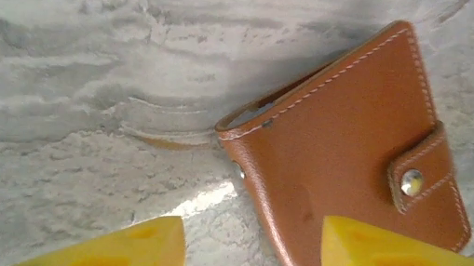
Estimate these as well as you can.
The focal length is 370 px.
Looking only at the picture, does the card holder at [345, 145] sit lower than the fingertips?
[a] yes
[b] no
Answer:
[b]
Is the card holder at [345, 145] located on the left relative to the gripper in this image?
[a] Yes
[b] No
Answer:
[b]
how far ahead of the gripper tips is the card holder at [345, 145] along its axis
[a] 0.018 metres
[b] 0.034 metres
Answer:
[b]
